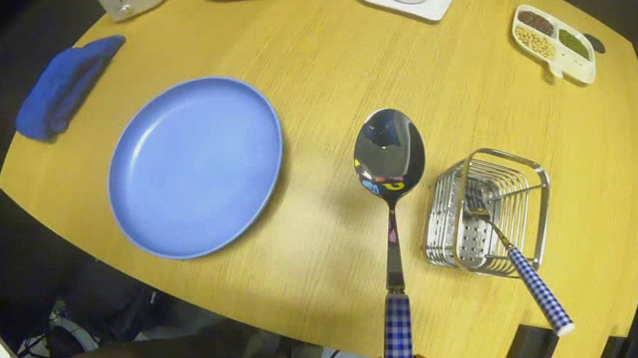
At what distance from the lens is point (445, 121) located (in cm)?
31.5

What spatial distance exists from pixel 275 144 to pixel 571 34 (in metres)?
0.504

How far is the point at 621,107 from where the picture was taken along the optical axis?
1.002ft

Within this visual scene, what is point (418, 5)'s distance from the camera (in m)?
0.365

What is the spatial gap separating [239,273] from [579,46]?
604mm

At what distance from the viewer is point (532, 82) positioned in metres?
0.325

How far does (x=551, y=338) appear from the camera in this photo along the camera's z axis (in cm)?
21.7

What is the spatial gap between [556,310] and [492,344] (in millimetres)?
154

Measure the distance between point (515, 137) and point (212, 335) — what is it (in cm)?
65.7

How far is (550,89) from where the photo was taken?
320 mm

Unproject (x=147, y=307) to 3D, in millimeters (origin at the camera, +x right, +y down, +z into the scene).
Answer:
(-444, 316, 625)

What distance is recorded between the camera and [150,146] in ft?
1.064

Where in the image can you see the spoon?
(390, 160)

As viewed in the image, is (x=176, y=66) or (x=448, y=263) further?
(x=176, y=66)

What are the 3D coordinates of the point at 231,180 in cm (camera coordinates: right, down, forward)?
(-8.8, -0.1, 30.9)

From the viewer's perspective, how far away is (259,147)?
0.310 metres

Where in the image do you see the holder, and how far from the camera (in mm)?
(498, 209), 278 mm

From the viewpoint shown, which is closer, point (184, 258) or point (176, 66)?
point (184, 258)
